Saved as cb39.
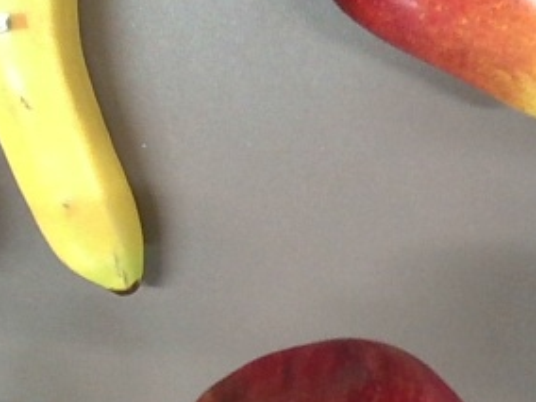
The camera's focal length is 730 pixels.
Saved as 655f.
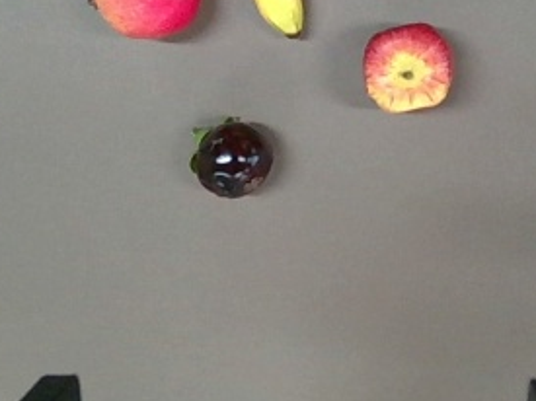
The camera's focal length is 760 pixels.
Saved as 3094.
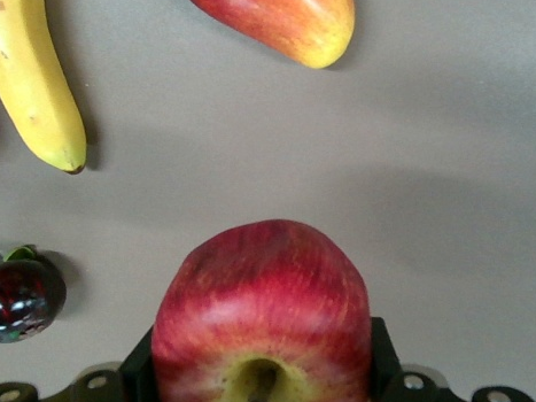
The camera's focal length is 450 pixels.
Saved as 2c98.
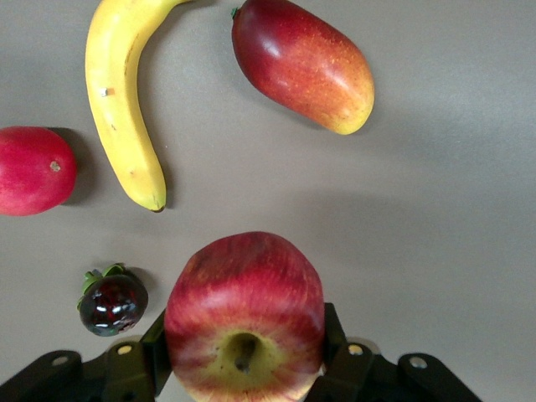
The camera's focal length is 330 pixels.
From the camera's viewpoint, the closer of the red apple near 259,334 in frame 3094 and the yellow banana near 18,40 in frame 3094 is the red apple.
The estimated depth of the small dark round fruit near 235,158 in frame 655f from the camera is 587 mm.
